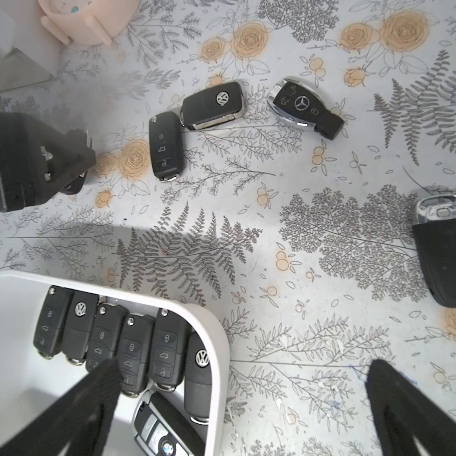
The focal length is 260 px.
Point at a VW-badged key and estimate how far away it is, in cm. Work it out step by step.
Pixel: (212, 104)
Edge pixels: (179, 116), (243, 97)
Span in pixels = sqrt((243 - 179)**2 + (116 - 97)**2) = 67 px
Physical span ~ 6.8 cm
Distance from the camera = focal length * physical span / span in pixels = 260 * 6.8 / 67 = 26.4 cm
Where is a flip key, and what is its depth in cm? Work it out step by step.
Pixel: (164, 146)
Edge pixels: (162, 112), (170, 179)
Span in pixels = sqrt((170 - 162)**2 + (179 - 112)**2) = 67 px
Physical span ~ 6.7 cm
Distance from the camera = focal length * physical span / span in pixels = 260 * 6.7 / 67 = 26.0 cm
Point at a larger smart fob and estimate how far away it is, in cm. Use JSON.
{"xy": [448, 253], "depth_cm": 19.0}
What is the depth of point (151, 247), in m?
0.268
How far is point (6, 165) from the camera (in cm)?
18.5
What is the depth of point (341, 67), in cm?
24.5
